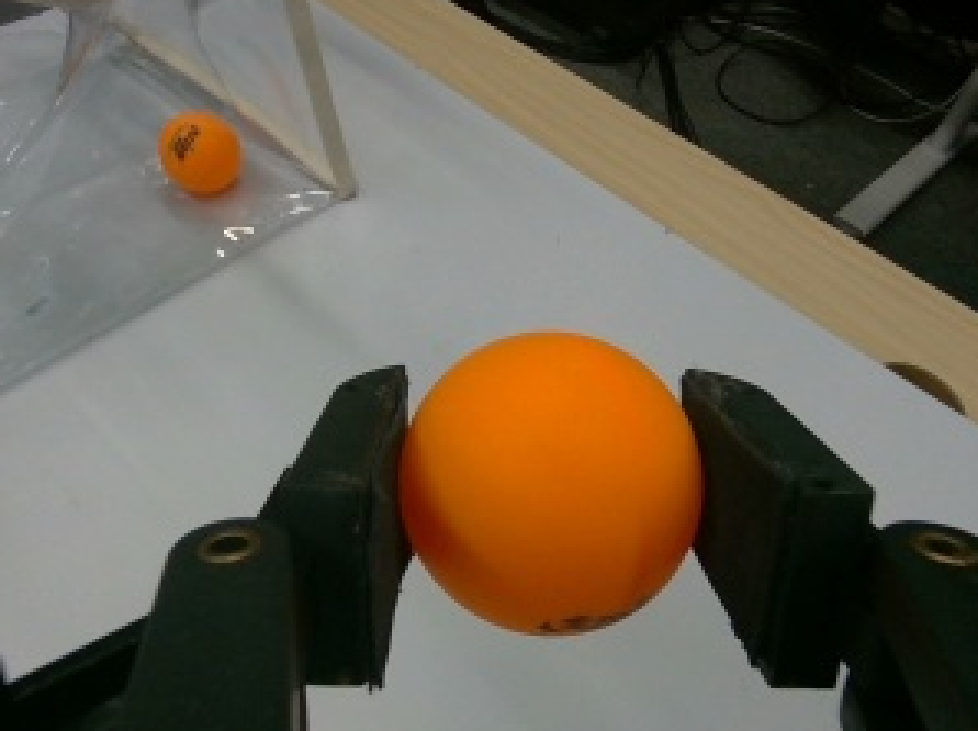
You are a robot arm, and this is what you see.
Prompt: If this photo were rotated 180 degrees, which side would the orange ball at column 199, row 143 be on, left or right?
Response: Right

Prompt: From the camera's own point of view, is the orange ball toward its right or left?
Response: Left

